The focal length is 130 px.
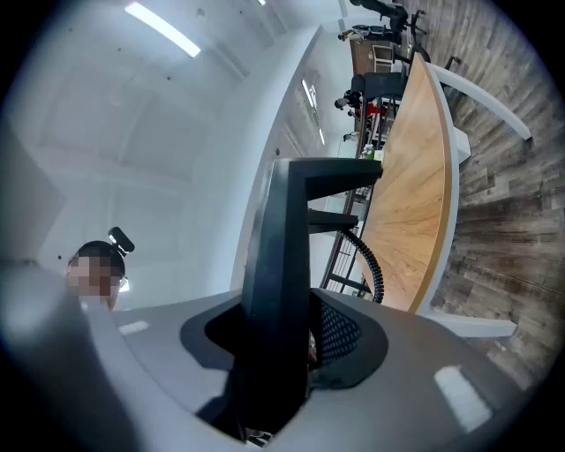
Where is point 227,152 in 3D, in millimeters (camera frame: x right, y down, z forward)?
(-911, -1150, 1873)

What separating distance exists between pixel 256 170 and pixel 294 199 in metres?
1.719

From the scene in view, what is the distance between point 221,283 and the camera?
1805 mm

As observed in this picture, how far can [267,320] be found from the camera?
0.074 meters

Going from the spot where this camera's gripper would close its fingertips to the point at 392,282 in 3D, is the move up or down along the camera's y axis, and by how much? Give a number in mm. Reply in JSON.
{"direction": "down", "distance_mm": 127}

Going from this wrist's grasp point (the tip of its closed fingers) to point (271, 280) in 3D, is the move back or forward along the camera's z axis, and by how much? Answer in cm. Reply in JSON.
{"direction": "back", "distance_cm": 2.3}

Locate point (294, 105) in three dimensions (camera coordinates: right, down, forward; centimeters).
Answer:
(34.2, -413.8, 371.2)

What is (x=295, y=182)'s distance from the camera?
112mm

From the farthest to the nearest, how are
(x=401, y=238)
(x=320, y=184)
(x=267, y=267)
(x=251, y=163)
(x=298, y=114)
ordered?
(x=298, y=114) > (x=251, y=163) > (x=401, y=238) > (x=320, y=184) > (x=267, y=267)

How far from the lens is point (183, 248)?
1.871 m

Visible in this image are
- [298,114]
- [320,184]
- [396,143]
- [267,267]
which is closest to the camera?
[267,267]

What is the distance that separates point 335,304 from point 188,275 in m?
2.631

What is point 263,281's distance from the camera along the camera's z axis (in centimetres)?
8.4

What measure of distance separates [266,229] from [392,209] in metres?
0.637

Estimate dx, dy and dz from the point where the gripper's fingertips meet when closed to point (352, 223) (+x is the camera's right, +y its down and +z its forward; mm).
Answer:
(86, -54, 38)

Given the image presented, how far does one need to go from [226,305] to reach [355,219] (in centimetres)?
15.1

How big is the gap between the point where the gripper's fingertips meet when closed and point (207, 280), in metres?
2.381

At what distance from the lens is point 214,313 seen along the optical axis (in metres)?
0.060

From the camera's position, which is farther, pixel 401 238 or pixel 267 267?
pixel 401 238

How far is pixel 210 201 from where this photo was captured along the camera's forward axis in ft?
6.233

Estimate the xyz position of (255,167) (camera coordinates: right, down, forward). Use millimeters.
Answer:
(-382, -753, 1653)

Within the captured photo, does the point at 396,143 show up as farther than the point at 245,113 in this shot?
No

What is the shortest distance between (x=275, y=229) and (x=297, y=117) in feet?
18.591

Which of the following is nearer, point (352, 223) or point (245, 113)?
point (352, 223)

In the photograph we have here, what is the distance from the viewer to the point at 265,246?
0.307 feet

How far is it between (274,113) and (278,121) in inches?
5.38

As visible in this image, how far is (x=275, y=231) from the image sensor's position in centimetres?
9.7
